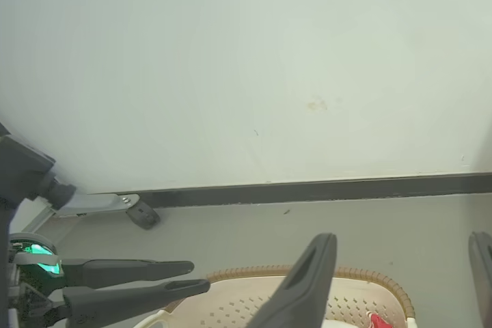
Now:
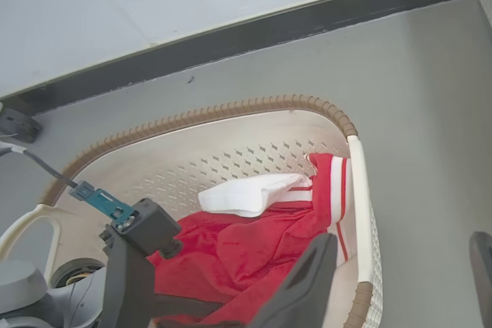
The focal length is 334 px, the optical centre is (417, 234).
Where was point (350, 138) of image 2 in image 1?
[409, 319]
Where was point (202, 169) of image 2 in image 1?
hidden
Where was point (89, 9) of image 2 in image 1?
[231, 152]
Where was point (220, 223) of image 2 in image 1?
out of view
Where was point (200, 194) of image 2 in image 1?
hidden
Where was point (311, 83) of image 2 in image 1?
[381, 236]
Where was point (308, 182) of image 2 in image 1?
out of view
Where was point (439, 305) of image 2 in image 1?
out of view
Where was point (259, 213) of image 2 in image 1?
out of view
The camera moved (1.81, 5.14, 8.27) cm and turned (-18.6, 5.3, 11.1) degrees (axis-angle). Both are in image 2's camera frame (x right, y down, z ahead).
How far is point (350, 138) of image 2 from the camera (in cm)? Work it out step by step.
In image 1: (409, 319)
Lens distortion: small
Without the rotation = (409, 319) rotated by (18.6, -5.3, -11.1) degrees = (384, 212)
Disparity in y = 212 - 138 = 74 px
Pixels from centre = 212 - 234 = -22 px
Depth = (focal length × move down - pixels from centre × move ahead) / disparity = (334 × 5.14 - (-22) × 8.27) / 74 = (1716.76 - (-181.94)) / 74 = 1898.7 / 74 = 25.7 cm
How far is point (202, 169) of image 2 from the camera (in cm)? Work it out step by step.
In image 1: hidden, so can't triangulate
Estimated depth ≈ 33.1 cm
